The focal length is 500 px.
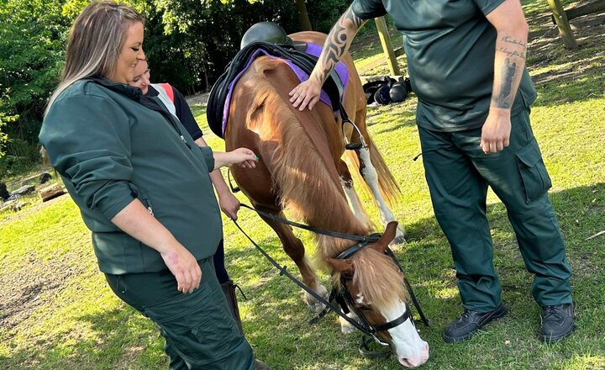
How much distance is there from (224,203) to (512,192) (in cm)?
154

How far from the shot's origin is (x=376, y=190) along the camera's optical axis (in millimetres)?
4410

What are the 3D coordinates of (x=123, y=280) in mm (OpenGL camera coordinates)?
(-659, -352, -1854)

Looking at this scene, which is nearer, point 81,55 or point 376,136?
point 81,55

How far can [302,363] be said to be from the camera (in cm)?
302

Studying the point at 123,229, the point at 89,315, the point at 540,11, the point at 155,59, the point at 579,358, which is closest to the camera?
the point at 123,229

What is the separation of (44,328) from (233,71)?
2791 millimetres

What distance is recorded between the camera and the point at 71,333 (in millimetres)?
4074

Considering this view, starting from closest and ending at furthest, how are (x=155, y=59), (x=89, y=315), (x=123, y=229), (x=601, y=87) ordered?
(x=123, y=229), (x=89, y=315), (x=601, y=87), (x=155, y=59)

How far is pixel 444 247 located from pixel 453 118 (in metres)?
1.60

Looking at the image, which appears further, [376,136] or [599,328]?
[376,136]

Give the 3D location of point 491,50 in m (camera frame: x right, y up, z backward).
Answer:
(0.86, 0.61, -2.29)

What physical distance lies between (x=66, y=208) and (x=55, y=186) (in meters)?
1.62

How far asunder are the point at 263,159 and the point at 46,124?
1.29 metres

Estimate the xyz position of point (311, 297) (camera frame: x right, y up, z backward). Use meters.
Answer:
(0.06, -0.79, -3.55)

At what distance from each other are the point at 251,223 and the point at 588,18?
25.4ft

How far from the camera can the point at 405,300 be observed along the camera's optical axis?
240 centimetres

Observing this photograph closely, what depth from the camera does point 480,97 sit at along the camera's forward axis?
7.80ft

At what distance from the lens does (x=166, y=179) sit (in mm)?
1818

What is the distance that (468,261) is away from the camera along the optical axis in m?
2.77

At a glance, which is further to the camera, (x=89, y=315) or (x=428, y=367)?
(x=89, y=315)

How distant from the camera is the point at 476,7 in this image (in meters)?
2.18

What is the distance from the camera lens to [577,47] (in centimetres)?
774
